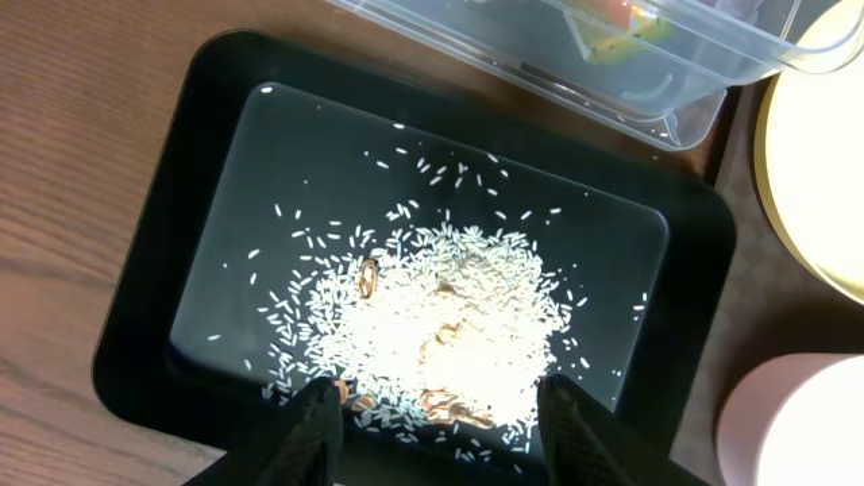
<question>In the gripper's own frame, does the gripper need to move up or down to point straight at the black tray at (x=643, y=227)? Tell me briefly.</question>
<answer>The gripper should go down.</answer>
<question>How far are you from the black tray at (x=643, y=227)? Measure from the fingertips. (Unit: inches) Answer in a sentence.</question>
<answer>Measured at the fingertips, my distance to the black tray at (x=643, y=227) is 7.8 in.</answer>
